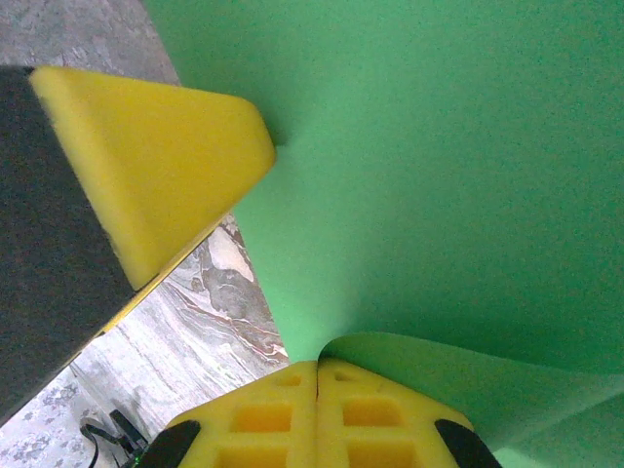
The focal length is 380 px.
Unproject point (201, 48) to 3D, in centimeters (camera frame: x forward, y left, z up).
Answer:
(9.0, 2.7, 4.4)

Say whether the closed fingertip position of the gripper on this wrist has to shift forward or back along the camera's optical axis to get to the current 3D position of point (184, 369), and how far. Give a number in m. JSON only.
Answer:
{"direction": "forward", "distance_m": 0.114}

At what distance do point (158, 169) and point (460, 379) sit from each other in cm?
6.7

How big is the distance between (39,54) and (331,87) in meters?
0.15

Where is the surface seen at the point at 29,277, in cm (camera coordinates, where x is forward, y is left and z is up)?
(5.5, 4.1, -0.6)

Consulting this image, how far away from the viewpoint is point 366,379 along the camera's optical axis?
78 millimetres

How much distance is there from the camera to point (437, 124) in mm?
61

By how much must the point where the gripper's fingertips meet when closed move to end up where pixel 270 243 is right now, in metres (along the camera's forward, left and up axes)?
(0.011, 0.013, 0.033)

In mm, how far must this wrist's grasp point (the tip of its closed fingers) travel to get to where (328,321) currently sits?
15

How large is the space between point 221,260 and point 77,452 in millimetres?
756

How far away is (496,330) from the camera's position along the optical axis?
2.73 inches

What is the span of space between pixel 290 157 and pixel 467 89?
41 millimetres

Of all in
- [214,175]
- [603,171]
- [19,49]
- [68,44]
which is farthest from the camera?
[19,49]

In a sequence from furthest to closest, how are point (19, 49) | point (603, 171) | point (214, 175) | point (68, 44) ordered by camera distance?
1. point (19, 49)
2. point (68, 44)
3. point (214, 175)
4. point (603, 171)

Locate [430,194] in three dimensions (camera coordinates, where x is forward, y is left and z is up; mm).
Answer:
(67, -21, 7)

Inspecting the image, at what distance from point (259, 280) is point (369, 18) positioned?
78mm

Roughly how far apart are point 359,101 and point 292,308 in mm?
63

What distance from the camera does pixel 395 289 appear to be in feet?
0.27

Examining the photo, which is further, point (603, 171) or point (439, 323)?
point (439, 323)

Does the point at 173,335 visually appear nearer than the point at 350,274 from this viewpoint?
No

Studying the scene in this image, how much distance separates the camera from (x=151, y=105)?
0.203 feet

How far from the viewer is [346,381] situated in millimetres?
79

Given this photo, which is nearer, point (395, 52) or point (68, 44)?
point (395, 52)

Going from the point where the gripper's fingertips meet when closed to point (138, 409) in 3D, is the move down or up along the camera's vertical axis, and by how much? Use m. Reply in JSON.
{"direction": "down", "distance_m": 0.135}

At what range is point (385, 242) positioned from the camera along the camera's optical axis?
7.8 cm

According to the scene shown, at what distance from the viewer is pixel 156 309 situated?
0.642 ft

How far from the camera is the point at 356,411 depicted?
7.1 centimetres
